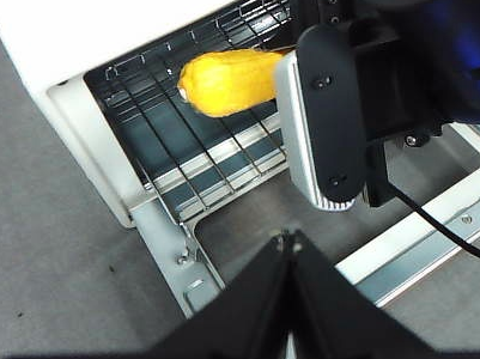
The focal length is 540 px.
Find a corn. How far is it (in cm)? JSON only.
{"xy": [223, 83], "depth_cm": 26.7}
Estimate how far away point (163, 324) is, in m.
0.41
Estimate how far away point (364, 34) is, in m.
0.23
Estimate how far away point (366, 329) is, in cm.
8.4
